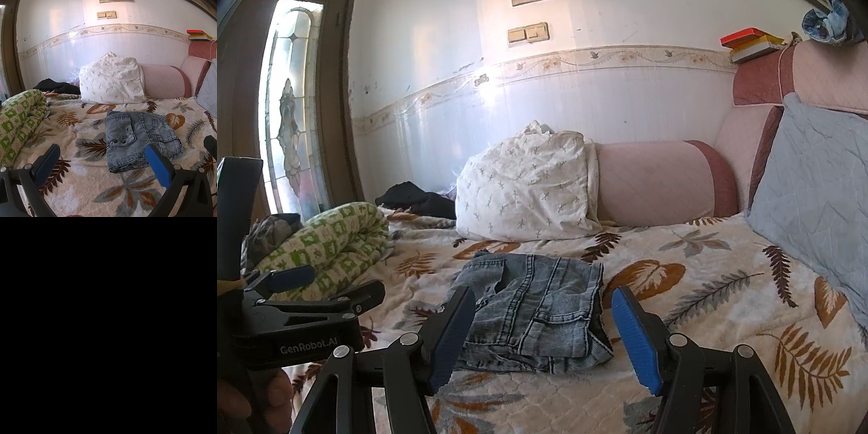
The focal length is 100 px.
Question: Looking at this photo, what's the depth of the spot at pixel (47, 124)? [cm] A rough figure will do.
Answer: Around 41 centimetres.

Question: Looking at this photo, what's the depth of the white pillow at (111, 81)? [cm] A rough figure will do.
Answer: Around 54 centimetres.

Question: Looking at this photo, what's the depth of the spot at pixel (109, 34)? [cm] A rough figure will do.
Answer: Around 72 centimetres.

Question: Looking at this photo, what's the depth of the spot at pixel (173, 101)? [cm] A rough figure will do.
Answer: Around 57 centimetres.

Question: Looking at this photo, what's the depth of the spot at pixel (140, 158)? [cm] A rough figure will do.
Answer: Around 19 centimetres.

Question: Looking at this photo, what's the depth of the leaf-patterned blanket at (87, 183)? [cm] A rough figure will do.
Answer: Around 19 centimetres.

